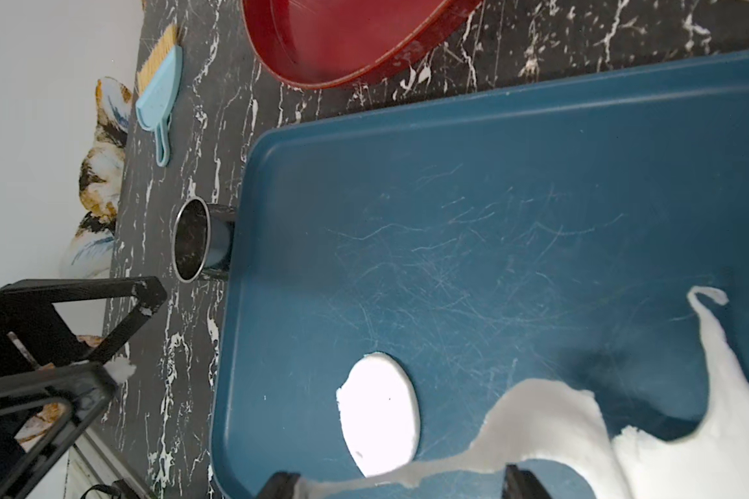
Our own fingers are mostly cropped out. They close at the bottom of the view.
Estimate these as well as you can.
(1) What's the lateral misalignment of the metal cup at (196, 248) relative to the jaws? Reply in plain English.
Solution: 188 millimetres to the left to line up with the metal cup at (196, 248).
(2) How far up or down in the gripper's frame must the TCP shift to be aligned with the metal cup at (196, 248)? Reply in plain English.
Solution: For the arm to point straight at the metal cup at (196, 248), its up/down shift in gripper coordinates is 91 millimetres down.
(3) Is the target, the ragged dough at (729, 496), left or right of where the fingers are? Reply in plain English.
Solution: Pretty sure it's right.
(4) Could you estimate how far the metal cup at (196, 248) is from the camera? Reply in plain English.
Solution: Its depth is about 393 millimetres.
